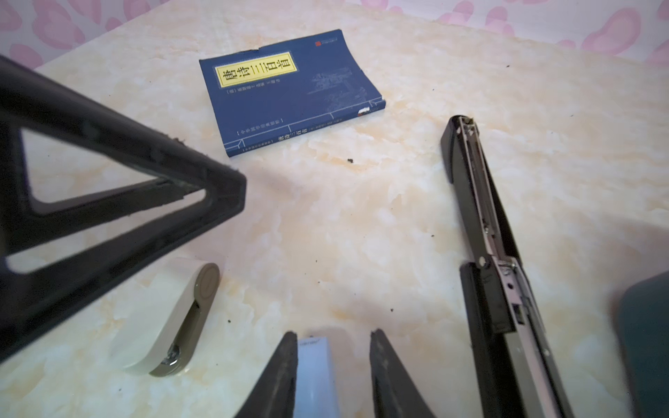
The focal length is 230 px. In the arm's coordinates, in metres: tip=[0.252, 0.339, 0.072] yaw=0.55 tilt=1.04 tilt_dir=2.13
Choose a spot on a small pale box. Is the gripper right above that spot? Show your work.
Small pale box: pixel (314, 362)
Spot straight below the gripper: (331, 351)
Gap right in the image: about -0.009 m
Gap up in the image: about -0.005 m
Image right, in the arm's axes = (cos(yaw), sin(yaw)) = (cos(0.55), sin(0.55)) = (0.853, 0.523)
Image up, in the arm's axes = (-sin(yaw), cos(yaw)) = (-0.523, 0.853)
Move = gap right * image right + gap up * image up = -0.009 * (0.853, 0.523) + (-0.005) * (-0.523, 0.853) = (-0.005, -0.009) m
Target = tip + move = (0.252, 0.339) + (-0.005, -0.009) = (0.247, 0.330) m
Distance to move = sqrt((-0.005)^2 + (-0.009)^2) = 0.010 m
Lined up (within 0.02 m)? 0.010 < 0.02, so yes
